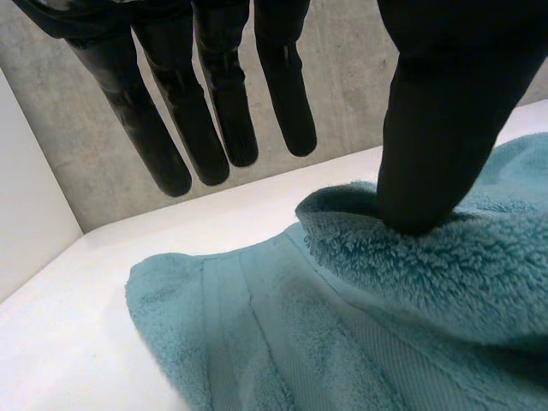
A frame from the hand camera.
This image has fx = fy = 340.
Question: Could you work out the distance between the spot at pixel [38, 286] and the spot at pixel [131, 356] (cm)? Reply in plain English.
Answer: roughly 29.8 centimetres

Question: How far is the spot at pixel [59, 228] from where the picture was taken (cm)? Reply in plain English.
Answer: The spot at pixel [59, 228] sits about 60.9 centimetres away.

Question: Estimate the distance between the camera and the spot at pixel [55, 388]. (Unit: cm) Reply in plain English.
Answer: I'd say 25.0 centimetres.

